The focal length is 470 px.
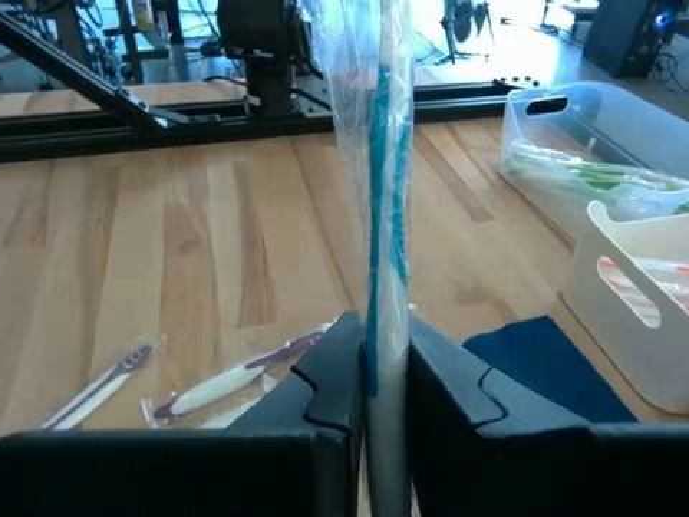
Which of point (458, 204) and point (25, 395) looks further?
point (458, 204)

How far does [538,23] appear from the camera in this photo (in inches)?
143.92

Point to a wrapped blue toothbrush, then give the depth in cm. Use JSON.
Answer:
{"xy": [381, 173], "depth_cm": 8.6}

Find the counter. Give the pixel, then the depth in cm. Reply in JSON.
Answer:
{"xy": [102, 259], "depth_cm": 38.8}

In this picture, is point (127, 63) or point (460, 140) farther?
point (127, 63)

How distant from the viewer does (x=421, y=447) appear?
82mm

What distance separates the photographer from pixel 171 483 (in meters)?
0.035

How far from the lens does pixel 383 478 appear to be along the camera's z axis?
0.080m

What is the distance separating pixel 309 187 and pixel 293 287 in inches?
5.66

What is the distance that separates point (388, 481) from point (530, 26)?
432.6 centimetres

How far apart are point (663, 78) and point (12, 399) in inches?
145.63

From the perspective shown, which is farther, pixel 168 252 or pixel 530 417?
pixel 168 252

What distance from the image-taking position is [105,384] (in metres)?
0.299

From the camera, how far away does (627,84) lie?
292.8cm

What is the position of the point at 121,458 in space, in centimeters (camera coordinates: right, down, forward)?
(-1.6, 1.5, 3.4)

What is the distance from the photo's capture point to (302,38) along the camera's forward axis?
497mm

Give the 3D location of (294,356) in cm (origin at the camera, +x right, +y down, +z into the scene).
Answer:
(-3.4, 6.7, 32.2)

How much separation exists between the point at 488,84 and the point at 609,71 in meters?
3.014

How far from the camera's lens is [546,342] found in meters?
0.339
